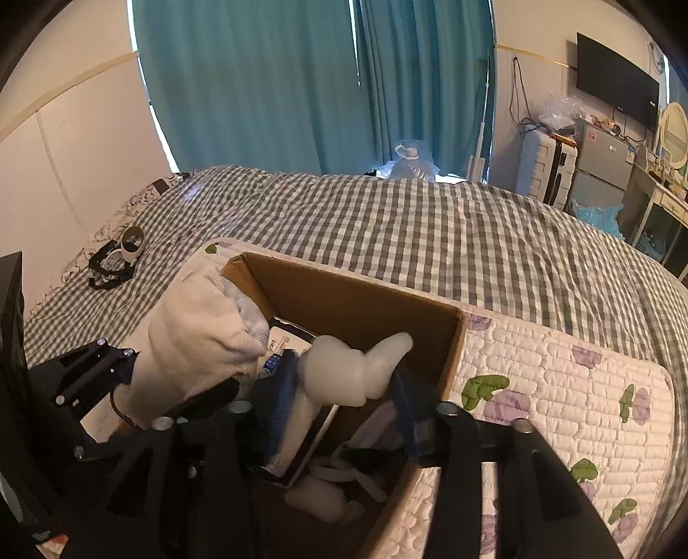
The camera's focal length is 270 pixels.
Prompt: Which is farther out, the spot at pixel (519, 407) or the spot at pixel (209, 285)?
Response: the spot at pixel (519, 407)

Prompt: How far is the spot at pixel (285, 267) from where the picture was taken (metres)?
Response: approx. 0.193 metres

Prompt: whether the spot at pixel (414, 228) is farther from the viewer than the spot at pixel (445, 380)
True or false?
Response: true

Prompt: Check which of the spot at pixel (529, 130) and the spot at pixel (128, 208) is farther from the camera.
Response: the spot at pixel (529, 130)

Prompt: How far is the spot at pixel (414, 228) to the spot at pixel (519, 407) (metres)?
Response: approx. 0.253 metres

